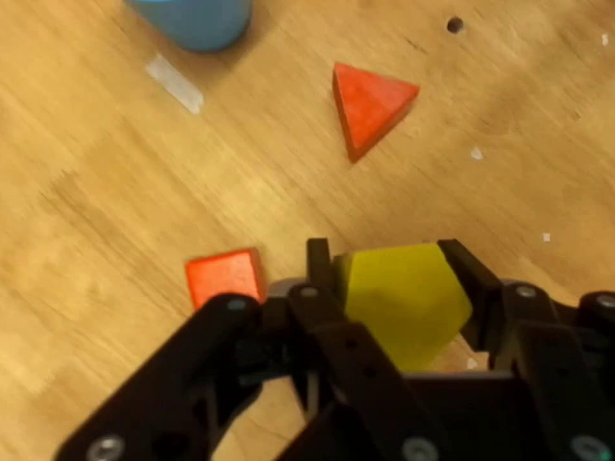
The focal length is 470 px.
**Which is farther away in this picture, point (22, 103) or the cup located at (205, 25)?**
point (22, 103)

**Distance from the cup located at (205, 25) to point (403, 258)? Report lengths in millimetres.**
roughly 170 mm

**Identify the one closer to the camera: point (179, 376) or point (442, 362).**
point (179, 376)

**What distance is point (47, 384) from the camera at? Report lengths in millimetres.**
roughly 283 mm

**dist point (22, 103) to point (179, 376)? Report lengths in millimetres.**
roughly 269 mm

